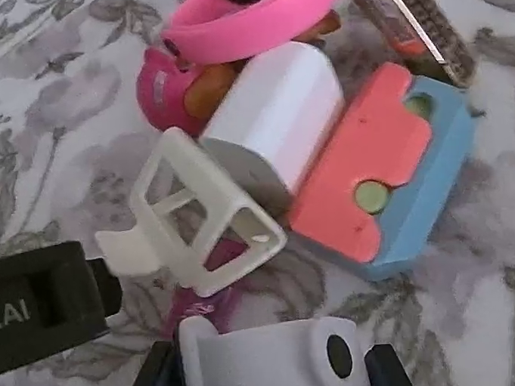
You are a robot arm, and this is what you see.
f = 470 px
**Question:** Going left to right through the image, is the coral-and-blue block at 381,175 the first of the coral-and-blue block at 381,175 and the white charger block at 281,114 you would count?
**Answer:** no

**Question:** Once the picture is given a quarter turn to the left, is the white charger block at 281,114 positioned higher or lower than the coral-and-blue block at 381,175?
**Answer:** lower

